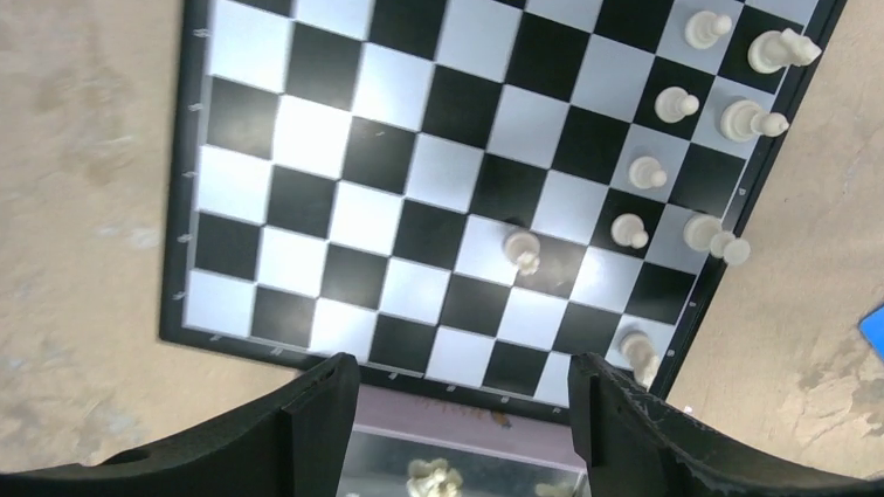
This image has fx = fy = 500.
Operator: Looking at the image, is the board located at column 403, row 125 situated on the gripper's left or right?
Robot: left
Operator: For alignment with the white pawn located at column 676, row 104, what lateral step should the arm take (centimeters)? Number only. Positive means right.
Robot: 8.9
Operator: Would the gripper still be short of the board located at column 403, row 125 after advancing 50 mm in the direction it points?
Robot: Yep
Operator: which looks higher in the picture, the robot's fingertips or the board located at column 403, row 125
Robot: The board located at column 403, row 125
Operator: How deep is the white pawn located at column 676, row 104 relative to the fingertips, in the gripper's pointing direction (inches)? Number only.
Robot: 5.0
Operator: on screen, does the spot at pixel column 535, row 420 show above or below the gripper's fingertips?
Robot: Below
